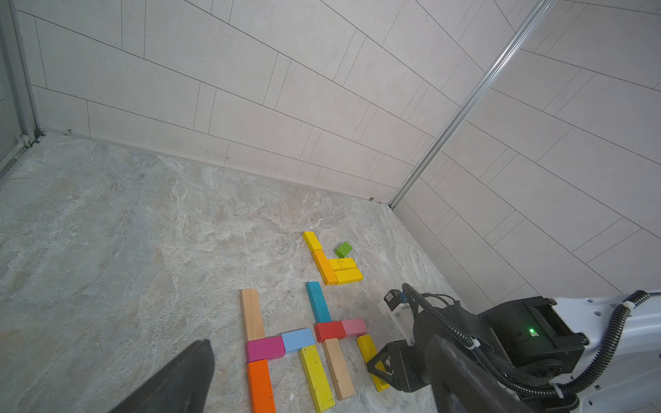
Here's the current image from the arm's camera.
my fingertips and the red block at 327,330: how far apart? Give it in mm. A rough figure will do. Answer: My estimate: 380 mm.
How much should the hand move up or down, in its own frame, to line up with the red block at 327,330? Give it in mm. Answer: Move the gripper 294 mm down.
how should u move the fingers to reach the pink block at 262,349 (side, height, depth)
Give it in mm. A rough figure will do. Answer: 91 mm to the left, 246 mm down and 171 mm forward.
